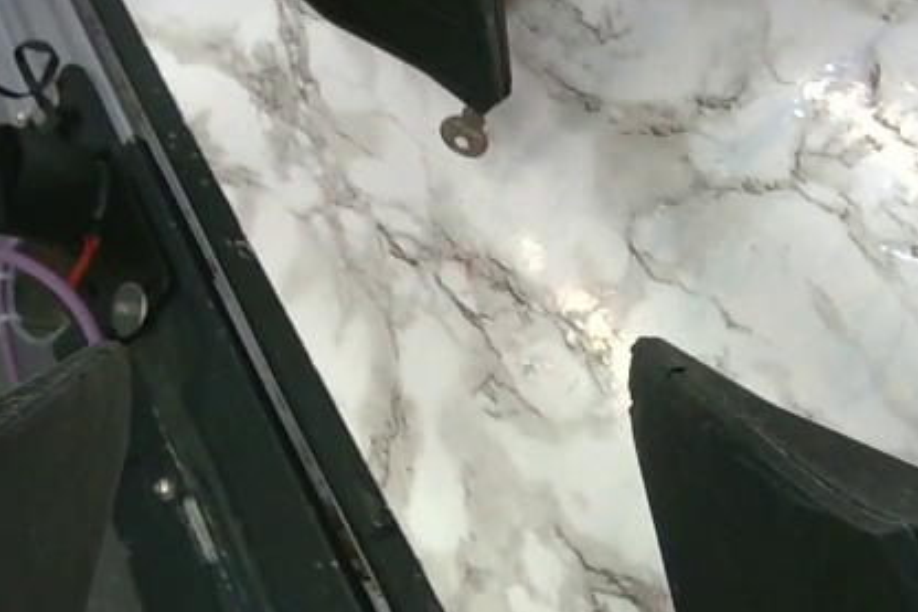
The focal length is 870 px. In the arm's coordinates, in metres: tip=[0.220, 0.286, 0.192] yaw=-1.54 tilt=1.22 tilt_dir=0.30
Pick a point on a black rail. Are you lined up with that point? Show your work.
Black rail: at (265, 440)
Going straight down, the gripper lands at: (709, 412)
Offset right in the image: about -0.212 m
Offset up in the image: about -0.001 m
Image right, in the arm's axes = (cos(yaw), sin(yaw)) = (cos(-1.54), sin(-1.54)) = (0.031, -1.000)
Image up, in the arm's axes = (-sin(yaw), cos(yaw)) = (1.000, 0.031)
Move = offset right * image right + offset up * image up = -0.212 * (0.031, -1.000) + (-0.001) * (1.000, 0.031) = (-0.008, 0.212) m
Goal = tip + move = (0.220, 0.286) + (-0.008, 0.212) = (0.212, 0.498) m
Length of the move = sqrt((-0.008)^2 + 0.212^2) = 0.212 m
Lined up (within 0.02 m)? 0.212 >= 0.02, so no
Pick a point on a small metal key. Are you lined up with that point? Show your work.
Small metal key: at (466, 131)
Going straight down, the gripper lands at: (709, 412)
Offset right in the image: about -0.079 m
Offset up in the image: about 0.113 m
Image right, in the arm's axes = (cos(yaw), sin(yaw)) = (cos(-1.54), sin(-1.54)) = (0.031, -1.000)
Image up, in the arm's axes = (-sin(yaw), cos(yaw)) = (1.000, 0.031)
Move = offset right * image right + offset up * image up = -0.079 * (0.031, -1.000) + 0.113 * (1.000, 0.031) = (0.111, 0.083) m
Goal = tip + move = (0.220, 0.286) + (0.111, 0.083) = (0.331, 0.369) m
Length of the move = sqrt(0.111^2 + 0.083^2) = 0.139 m
Lined up (within 0.02 m)? 0.139 >= 0.02, so no
